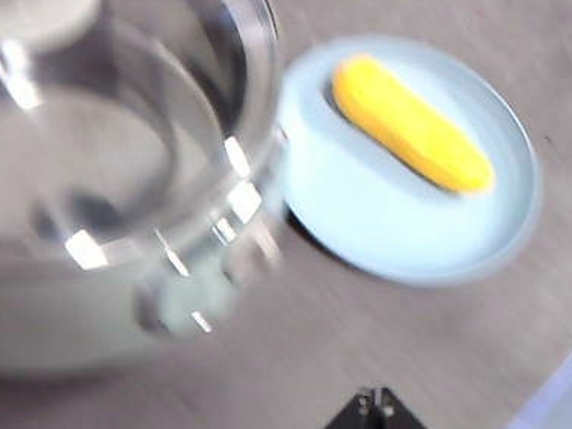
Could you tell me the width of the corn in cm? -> 4.3
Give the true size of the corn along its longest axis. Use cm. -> 13.6
